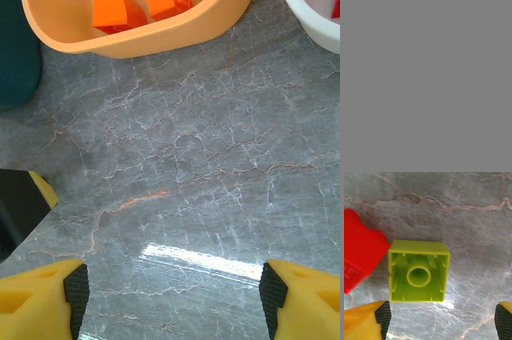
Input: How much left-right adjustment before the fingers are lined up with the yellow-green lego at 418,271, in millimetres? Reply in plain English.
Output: The arm's lateral step to align the jaws with the yellow-green lego at 418,271 is 14 mm left.
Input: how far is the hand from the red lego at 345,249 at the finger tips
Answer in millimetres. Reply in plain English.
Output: The separation between the fingertips and the red lego at 345,249 measures 62 mm.
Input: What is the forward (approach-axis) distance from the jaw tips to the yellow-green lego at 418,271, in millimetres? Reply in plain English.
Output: Moving straight along its axis, the tool tip reaches the level of the yellow-green lego at 418,271 after 7 mm.
